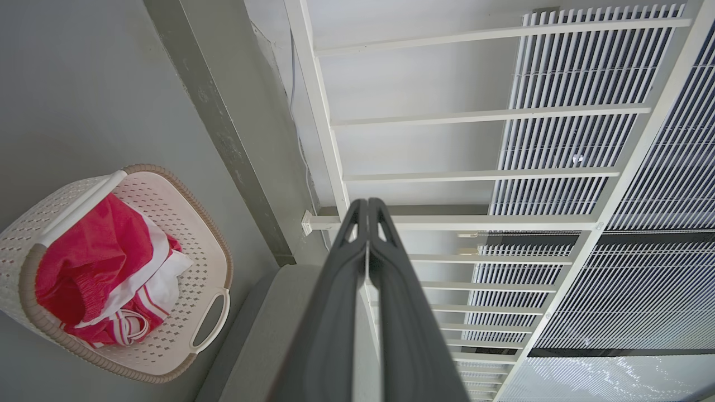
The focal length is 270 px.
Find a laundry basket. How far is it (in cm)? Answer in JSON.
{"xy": [152, 360], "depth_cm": 39.5}
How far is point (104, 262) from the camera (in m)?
0.344
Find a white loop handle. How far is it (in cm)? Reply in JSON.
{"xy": [197, 349], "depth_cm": 42.1}
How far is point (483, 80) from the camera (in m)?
0.870
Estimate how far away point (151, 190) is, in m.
0.405
